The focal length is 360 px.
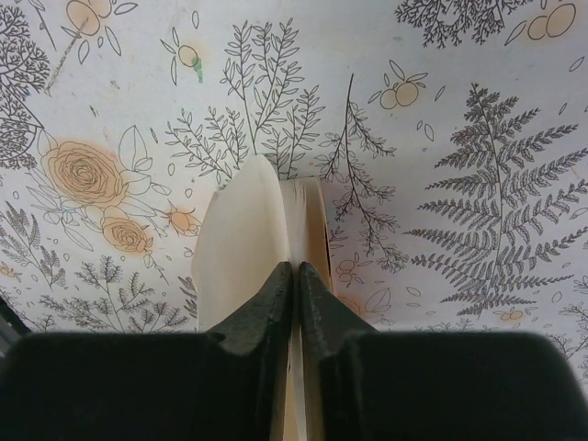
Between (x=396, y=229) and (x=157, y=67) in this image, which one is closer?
(x=157, y=67)

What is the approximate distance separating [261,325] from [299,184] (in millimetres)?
110

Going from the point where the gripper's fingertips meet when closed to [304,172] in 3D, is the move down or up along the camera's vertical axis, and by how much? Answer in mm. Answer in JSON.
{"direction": "up", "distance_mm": 45}

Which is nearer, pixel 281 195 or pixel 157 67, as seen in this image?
pixel 157 67

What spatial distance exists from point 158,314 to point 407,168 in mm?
198

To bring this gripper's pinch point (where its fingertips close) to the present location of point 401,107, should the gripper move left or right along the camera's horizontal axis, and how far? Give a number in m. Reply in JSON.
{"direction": "right", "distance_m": 0.048}

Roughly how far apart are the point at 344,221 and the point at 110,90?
0.130 metres

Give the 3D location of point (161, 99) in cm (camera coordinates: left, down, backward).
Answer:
(6.1, -5.6, -16.1)

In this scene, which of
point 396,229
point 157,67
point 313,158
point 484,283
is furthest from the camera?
point 484,283

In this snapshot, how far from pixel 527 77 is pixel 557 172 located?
5.4 cm

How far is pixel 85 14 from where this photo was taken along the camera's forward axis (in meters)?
0.141

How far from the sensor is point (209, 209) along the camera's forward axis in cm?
19.7

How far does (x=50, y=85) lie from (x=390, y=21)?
14.8cm

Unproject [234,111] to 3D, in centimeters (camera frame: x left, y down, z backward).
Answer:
(2.8, -5.1, -16.3)

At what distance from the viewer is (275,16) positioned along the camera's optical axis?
0.138 m

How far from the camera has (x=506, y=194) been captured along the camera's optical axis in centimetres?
18.3

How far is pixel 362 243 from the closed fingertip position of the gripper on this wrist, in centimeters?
7.1

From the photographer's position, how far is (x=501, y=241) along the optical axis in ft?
0.665

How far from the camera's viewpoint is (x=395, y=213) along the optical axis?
19.4 cm

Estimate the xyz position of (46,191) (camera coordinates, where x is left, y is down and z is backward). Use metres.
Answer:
(0.138, -0.018, -0.195)

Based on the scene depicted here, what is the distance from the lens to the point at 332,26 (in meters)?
0.140

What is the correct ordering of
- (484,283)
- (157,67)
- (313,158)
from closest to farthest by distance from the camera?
(157,67)
(313,158)
(484,283)

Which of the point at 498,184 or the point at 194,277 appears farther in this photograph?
the point at 194,277

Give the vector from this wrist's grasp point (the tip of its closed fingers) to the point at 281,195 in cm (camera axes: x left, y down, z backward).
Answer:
(0.6, -3.4, -2.7)

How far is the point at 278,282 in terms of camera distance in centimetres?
11.6

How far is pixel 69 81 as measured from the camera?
15.7cm

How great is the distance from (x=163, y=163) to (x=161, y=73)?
0.145 ft
